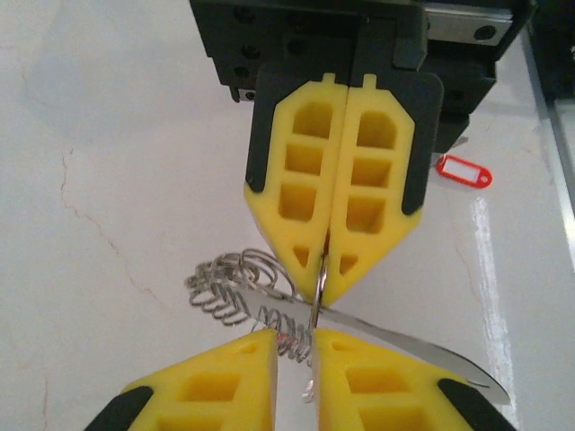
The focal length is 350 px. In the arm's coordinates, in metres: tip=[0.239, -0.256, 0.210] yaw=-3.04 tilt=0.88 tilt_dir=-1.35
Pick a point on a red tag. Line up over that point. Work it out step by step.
Red tag: pixel (464, 171)
Going straight down, the gripper lands at: (329, 364)
Gap right in the picture ~ 0.129 m
Gap up in the picture ~ 0.157 m
Picture right, in the arm's axes = (cos(yaw), sin(yaw)) = (cos(-3.04), sin(-3.04)) = (-0.995, -0.101)
Picture up, in the arm's axes = (-sin(yaw), cos(yaw)) = (0.101, -0.995)
Move = gap right * picture right + gap up * picture up = 0.129 * (-0.995, -0.101) + 0.157 * (0.101, -0.995) = (-0.112, -0.169) m
New position = tip + move = (0.239, -0.256) + (-0.112, -0.169) = (0.127, -0.425) m
Distance to move = sqrt((-0.112)**2 + (-0.169)**2) = 0.203 m
Lined up to begin with (within 0.02 m)? 0.203 >= 0.02, so no
